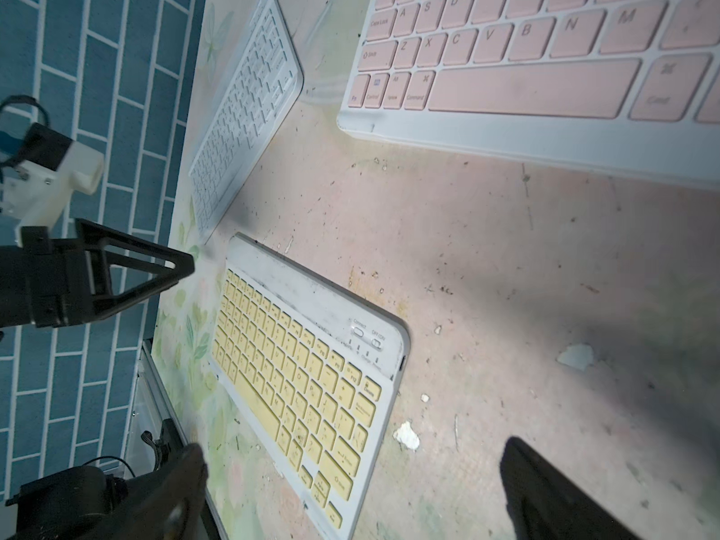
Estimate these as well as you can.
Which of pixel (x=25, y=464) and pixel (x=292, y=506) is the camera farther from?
pixel (x=25, y=464)
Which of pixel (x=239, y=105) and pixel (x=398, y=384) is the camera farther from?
pixel (x=239, y=105)
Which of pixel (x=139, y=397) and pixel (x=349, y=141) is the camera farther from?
pixel (x=139, y=397)
